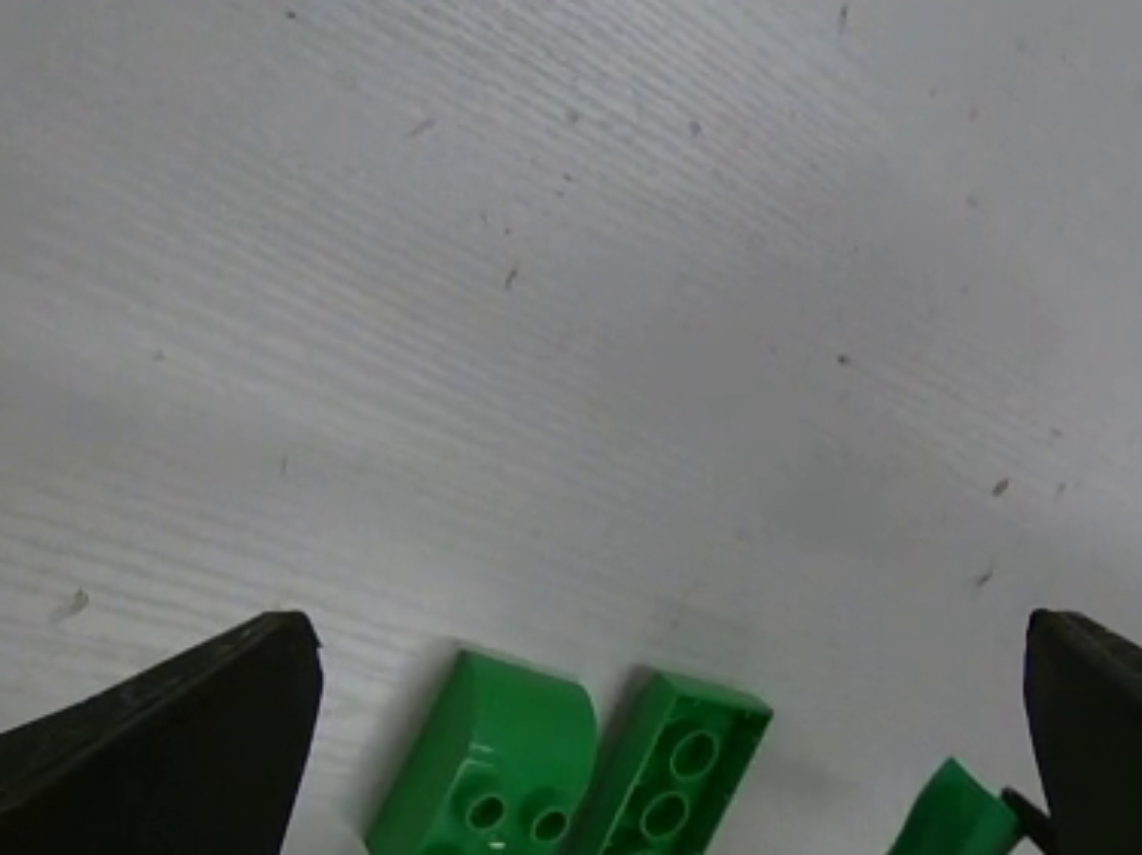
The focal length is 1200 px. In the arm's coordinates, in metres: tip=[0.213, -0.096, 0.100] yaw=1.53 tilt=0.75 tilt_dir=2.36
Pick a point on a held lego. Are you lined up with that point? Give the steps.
Held lego: at (942, 847)
Going straight down, the gripper lands at: (411, 444)
Gap right in the picture ≈ 0.084 m
Gap up in the picture ≈ -0.086 m
Picture right, in the arm's axes = (cos(yaw), sin(yaw)) = (cos(1.53), sin(1.53)) = (0.041, 0.999)
Picture up, in the arm's axes = (-sin(yaw), cos(yaw)) = (-0.999, 0.041)
Move = gap right * picture right + gap up * picture up = 0.084 * (0.041, 0.999) + (-0.086) * (-0.999, 0.041) = (0.089, 0.080) m
Target = tip + move = (0.213, -0.096) + (0.089, 0.080) = (0.302, -0.016) m
Length of the move = sqrt(0.089^2 + 0.080^2) = 0.120 m
Lined up (within 0.02 m)? 0.120 >= 0.02, so no
